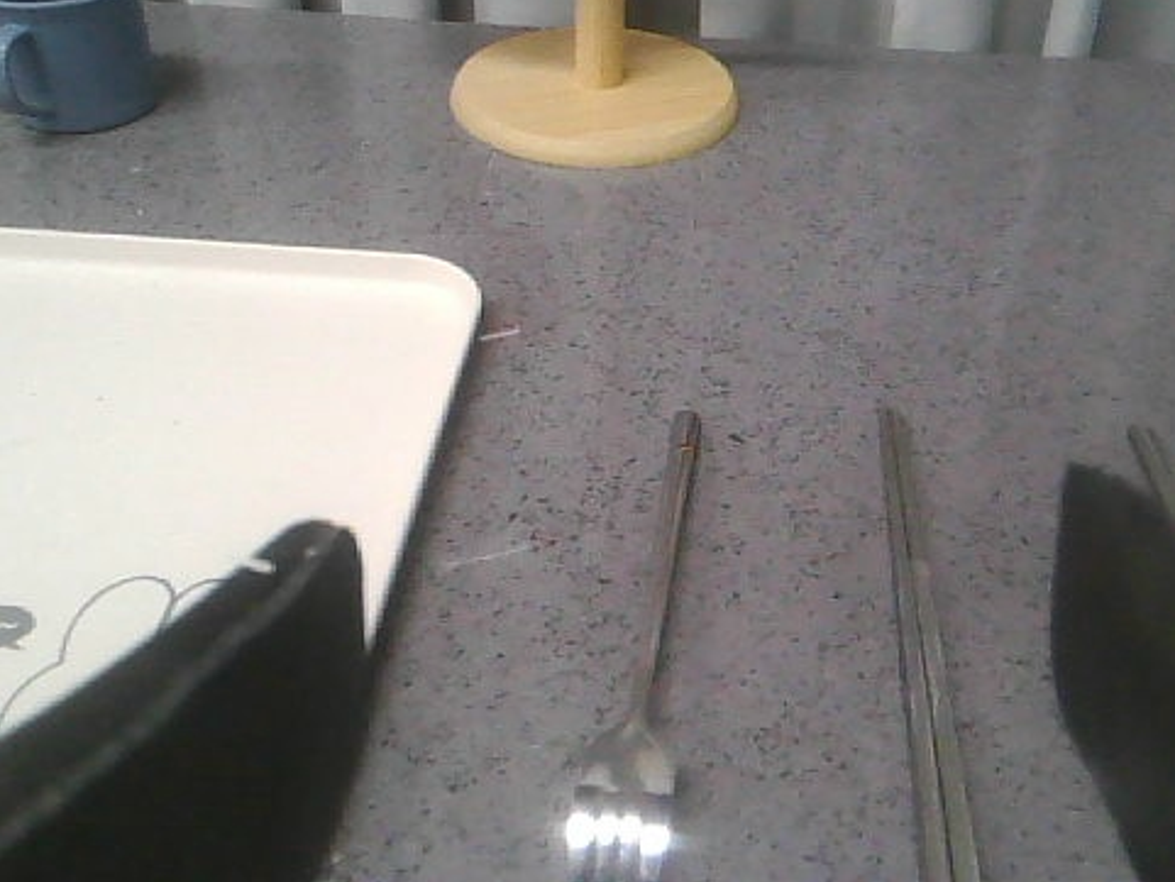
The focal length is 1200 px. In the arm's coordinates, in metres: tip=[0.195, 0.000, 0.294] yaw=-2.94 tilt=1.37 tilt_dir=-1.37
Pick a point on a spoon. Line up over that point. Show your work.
Spoon: at (1154, 465)
Going straight down, the gripper lands: below the image
Gap right in the image ≈ 0.151 m
Gap up in the image ≈ 0.234 m
Image right, in the arm's axes = (cos(yaw), sin(yaw)) = (cos(-2.94), sin(-2.94)) = (-0.980, -0.200)
Image up, in the arm's axes = (-sin(yaw), cos(yaw)) = (0.200, -0.980)
Move = gap right · image right + gap up · image up = 0.151 · (-0.980, -0.200) + 0.234 · (0.200, -0.980) = (-0.101, -0.260) m
Target = tip + move = (0.195, 0.000) + (-0.101, -0.260) = (0.094, -0.260) m
Distance to move = √((-0.101)² + (-0.260)²) = 0.279 m
Lined up to begin with (within 0.02 m)? 0.279 ≥ 0.02, so no
